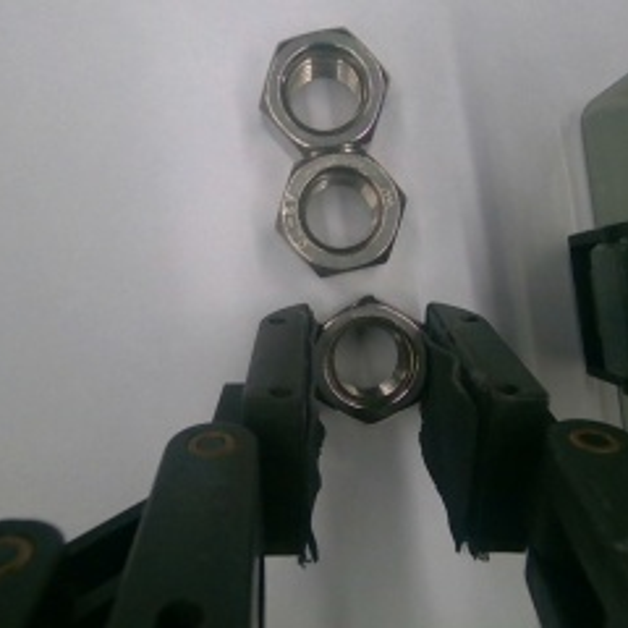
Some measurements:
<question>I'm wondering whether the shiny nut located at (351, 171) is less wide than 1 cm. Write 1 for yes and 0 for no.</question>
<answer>0</answer>
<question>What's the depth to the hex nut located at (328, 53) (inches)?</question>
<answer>Depth: 3.9 in.</answer>
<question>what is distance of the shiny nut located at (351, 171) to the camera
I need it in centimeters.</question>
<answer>About 9.8 cm.</answer>
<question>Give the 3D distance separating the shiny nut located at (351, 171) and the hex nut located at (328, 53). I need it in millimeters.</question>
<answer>About 21 mm, straight-line.</answer>
